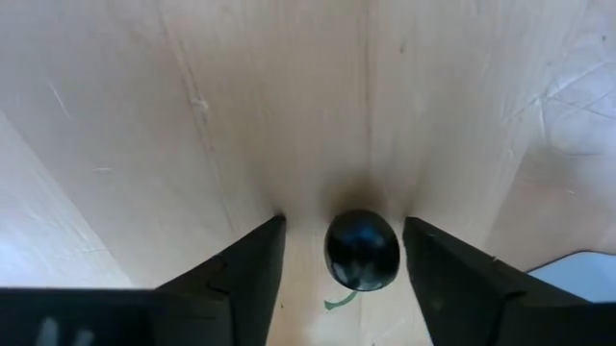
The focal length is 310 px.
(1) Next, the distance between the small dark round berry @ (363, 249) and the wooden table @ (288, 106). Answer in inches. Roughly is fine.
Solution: 2 in
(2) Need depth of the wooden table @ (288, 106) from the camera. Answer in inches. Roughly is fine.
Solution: 3 in
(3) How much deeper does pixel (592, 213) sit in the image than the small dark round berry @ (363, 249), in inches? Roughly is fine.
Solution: 1 in
